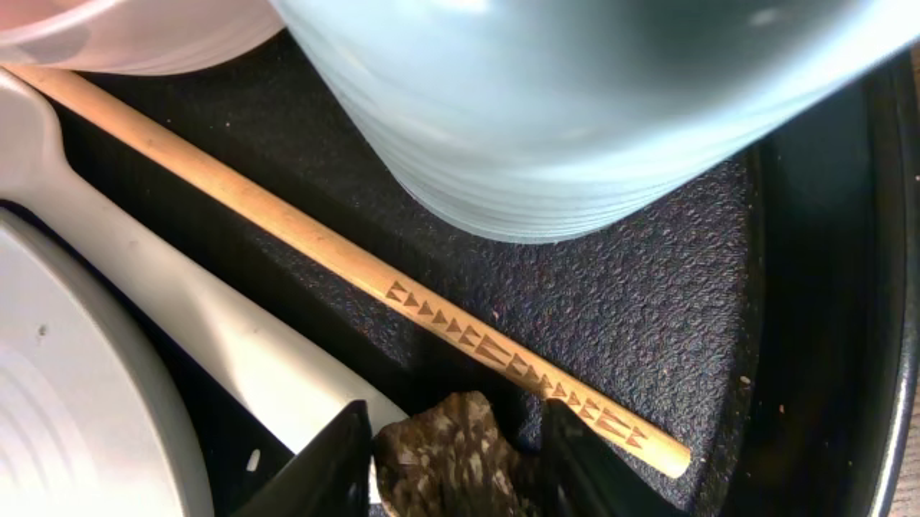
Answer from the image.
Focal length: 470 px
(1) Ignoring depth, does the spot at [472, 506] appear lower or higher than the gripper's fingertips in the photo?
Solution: Lower.
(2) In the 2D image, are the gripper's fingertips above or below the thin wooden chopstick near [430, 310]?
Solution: Below.
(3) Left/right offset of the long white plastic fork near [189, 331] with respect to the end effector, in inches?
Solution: Left 2.4 inches.
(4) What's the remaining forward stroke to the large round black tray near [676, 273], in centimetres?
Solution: 1.9 centimetres.
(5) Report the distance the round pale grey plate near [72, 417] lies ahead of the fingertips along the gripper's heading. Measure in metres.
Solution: 0.014 metres.
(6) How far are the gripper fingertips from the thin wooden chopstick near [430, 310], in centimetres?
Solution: 2.5 centimetres.
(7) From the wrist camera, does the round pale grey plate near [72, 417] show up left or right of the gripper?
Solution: Left.
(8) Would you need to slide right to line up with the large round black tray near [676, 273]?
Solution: Yes.
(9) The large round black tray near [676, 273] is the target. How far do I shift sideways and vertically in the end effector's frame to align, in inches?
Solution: Right 1.9 inches, up 1.0 inches.
